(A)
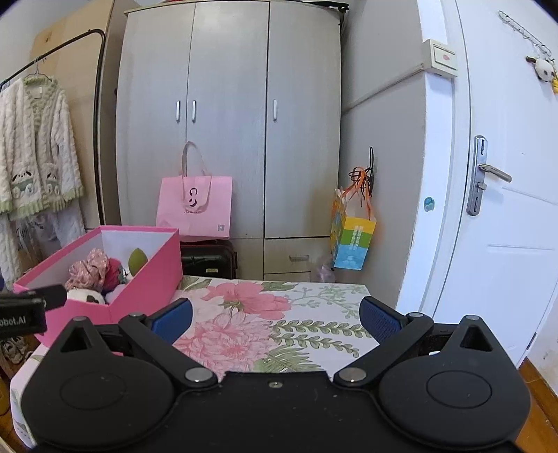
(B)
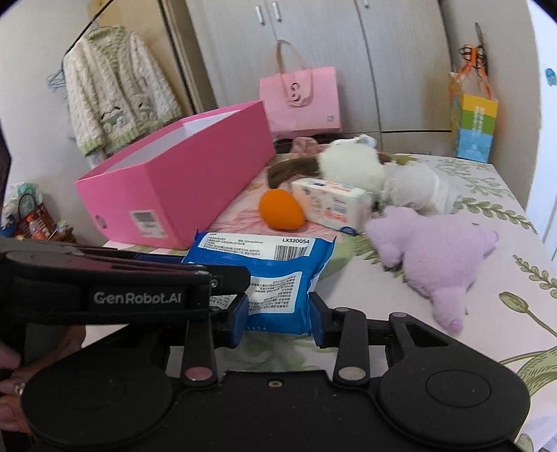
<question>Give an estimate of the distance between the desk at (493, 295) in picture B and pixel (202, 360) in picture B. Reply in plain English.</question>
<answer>Straight-line distance, the desk at (493, 295) in picture B to pixel (202, 360) in picture B: 0.20 m.</answer>
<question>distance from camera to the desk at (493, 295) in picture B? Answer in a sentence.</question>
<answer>The image puts the desk at (493, 295) in picture B at a depth of 0.14 m.</answer>
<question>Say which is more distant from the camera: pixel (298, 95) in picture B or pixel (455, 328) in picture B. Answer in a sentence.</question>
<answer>Between pixel (298, 95) in picture B and pixel (455, 328) in picture B, the more distant from the lens is pixel (298, 95) in picture B.</answer>
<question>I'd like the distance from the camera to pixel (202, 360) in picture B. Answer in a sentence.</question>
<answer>From where the picture was taken, pixel (202, 360) in picture B is about 0.06 m away.</answer>
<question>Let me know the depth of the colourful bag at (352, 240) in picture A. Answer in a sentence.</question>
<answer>The distance from the camera to the colourful bag at (352, 240) in picture A is 0.82 m.</answer>
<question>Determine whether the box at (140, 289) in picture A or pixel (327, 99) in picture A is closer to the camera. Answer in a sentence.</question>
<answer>Of the box at (140, 289) in picture A and pixel (327, 99) in picture A, the lower depth value goes to the box at (140, 289) in picture A.</answer>
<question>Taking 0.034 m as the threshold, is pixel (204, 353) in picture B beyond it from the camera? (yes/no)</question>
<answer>yes</answer>
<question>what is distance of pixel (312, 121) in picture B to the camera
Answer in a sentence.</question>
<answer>Pixel (312, 121) in picture B lies at roughly 0.87 m from the camera.</answer>
